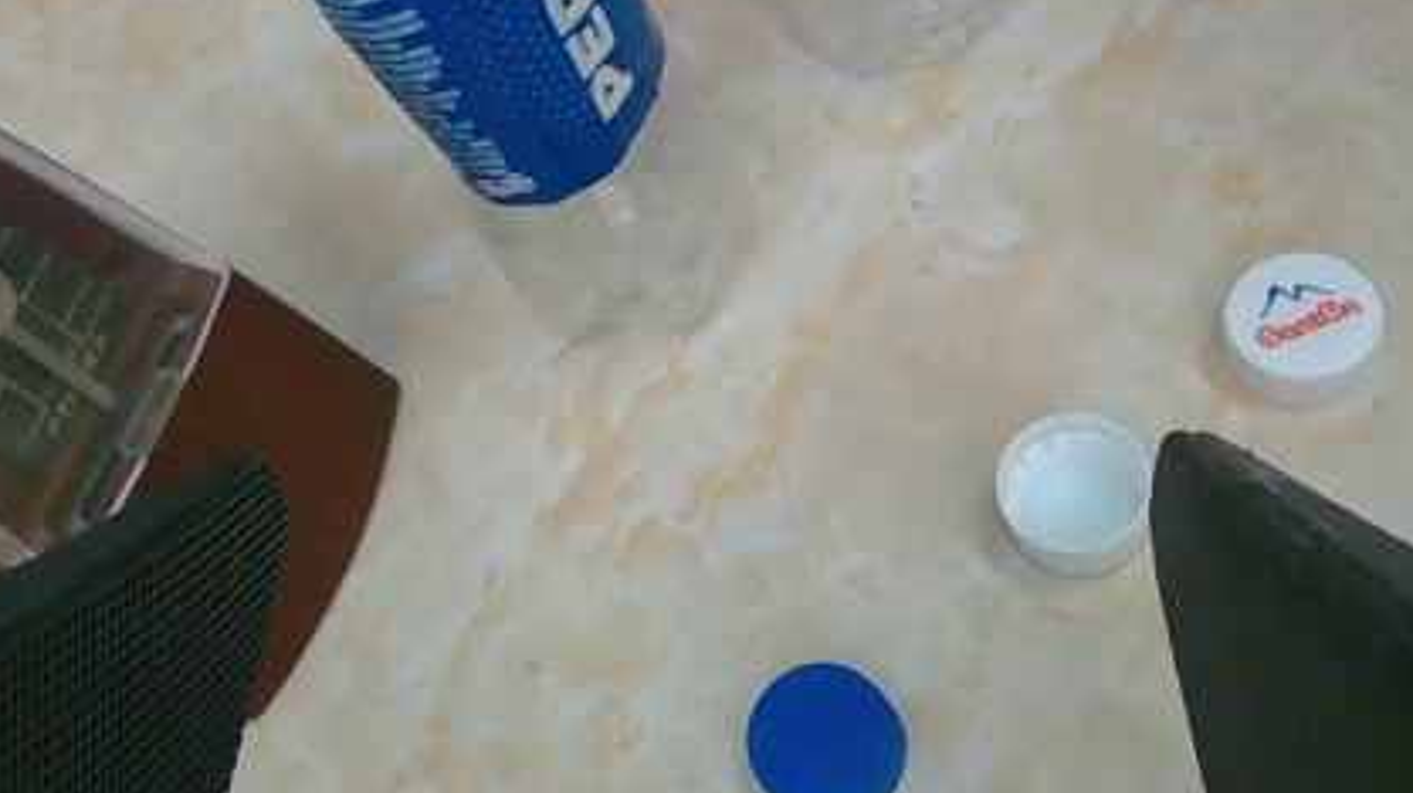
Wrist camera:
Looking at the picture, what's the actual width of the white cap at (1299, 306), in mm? 31 mm
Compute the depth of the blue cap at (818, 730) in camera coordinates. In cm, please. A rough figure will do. 29 cm
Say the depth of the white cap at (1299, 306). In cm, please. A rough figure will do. 30 cm
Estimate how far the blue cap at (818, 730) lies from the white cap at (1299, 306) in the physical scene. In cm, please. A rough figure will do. 13 cm
